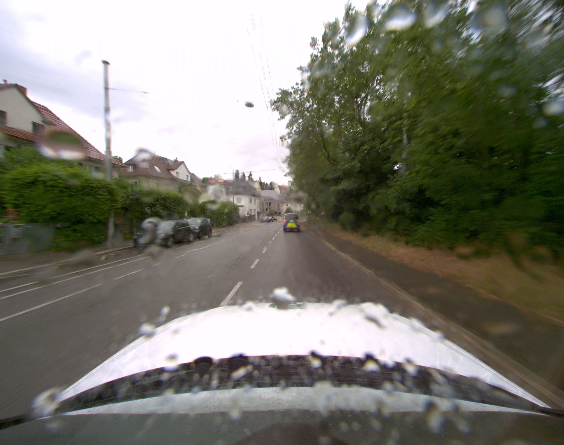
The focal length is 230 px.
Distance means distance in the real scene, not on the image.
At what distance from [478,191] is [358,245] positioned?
17.6 ft

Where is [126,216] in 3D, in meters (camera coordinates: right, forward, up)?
(-9.89, 14.68, 0.42)

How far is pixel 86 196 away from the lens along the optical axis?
429 inches

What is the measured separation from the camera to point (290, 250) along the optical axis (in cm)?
1069

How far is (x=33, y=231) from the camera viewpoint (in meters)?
9.97

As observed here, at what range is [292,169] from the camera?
32.6 meters

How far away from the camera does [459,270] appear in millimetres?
4876

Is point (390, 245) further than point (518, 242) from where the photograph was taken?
Yes

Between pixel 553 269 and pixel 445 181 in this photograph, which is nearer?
pixel 553 269

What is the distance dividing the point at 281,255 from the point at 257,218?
61.5 metres

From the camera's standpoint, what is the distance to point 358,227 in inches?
742

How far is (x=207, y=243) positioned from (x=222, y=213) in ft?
62.8

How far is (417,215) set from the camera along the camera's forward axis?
1033 cm

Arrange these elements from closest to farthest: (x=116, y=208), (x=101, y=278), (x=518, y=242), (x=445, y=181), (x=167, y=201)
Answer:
1. (x=518, y=242)
2. (x=101, y=278)
3. (x=445, y=181)
4. (x=116, y=208)
5. (x=167, y=201)

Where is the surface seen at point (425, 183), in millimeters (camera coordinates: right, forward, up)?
(4508, 7089, 1198)

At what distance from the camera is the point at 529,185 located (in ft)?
18.4

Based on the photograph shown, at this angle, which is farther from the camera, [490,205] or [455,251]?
[455,251]

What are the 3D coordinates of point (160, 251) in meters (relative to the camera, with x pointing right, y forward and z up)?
(-5.74, 10.92, -1.36)

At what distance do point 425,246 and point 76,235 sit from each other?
15.6m

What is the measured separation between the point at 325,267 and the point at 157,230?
29.4 feet

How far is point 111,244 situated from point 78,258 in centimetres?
361

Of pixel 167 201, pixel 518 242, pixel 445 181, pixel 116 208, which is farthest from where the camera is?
pixel 167 201

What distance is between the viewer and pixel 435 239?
8484mm
